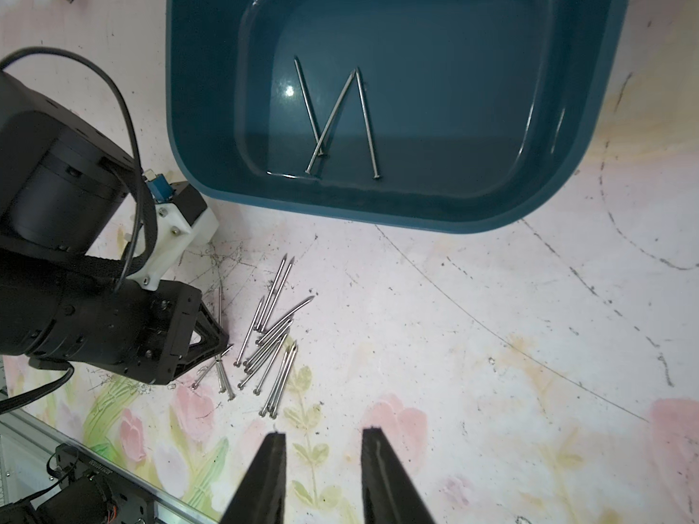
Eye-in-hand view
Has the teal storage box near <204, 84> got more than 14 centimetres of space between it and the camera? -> yes
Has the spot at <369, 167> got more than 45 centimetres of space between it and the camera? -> no
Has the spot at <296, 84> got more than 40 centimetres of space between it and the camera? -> no
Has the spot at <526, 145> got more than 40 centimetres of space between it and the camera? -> no
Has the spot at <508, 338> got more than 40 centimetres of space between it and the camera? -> no
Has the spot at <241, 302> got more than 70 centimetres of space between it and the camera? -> no
